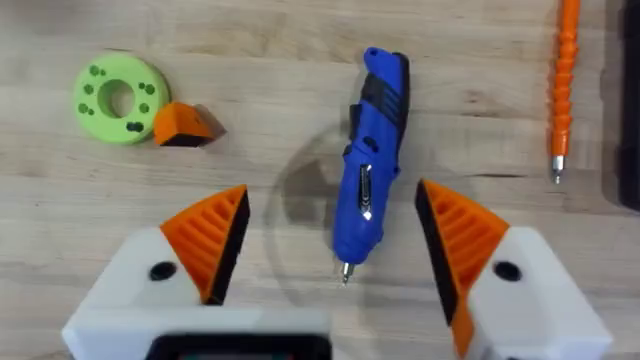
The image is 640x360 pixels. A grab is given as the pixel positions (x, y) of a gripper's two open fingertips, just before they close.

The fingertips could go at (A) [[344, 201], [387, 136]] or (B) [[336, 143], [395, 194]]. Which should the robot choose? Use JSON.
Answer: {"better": "B", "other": "too_narrow"}

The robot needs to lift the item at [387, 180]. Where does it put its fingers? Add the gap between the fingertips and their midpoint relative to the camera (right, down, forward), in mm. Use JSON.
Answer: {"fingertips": [[330, 164], [407, 175]], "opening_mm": 78, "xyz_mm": [44, -5, 366]}

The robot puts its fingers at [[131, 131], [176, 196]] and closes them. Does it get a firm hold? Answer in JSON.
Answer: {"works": false, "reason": "misses"}

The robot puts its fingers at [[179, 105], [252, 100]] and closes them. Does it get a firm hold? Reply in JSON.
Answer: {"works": false, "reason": "finger_hits_object"}

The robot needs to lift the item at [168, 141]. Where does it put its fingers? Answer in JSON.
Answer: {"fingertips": [[149, 145], [201, 108]]}

